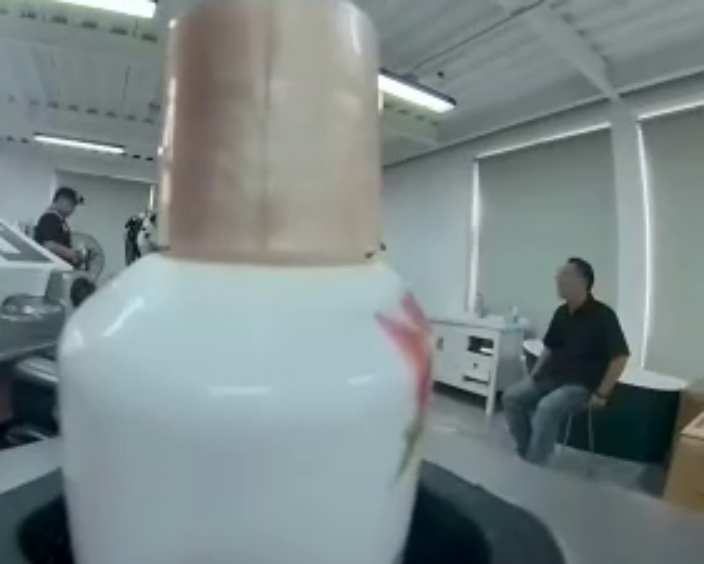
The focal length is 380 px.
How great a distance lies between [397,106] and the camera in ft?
13.123

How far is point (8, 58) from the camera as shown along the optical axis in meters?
2.301

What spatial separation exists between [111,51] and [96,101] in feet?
5.268

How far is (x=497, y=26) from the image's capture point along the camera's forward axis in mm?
2254

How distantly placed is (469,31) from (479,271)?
2569mm

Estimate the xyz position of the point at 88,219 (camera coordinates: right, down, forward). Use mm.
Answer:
(-3799, -886, 4577)

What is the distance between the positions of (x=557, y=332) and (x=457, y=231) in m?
2.359

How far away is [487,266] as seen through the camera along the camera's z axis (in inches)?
169.97

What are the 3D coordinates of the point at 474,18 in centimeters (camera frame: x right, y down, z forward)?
(97.8, -185.6, 241.5)

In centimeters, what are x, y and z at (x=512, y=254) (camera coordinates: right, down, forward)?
(173.3, -27.6, 409.6)

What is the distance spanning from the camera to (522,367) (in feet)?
11.912

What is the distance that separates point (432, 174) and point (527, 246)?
62.60 inches

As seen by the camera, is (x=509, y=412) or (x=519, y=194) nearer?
(x=509, y=412)

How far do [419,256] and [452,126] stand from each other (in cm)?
166.8

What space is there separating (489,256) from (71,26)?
4.667 meters

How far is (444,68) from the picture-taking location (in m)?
3.136

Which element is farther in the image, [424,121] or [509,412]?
[424,121]

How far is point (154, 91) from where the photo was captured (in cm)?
337.6

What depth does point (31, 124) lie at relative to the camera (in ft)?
11.697

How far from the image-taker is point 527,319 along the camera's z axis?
3.900 m
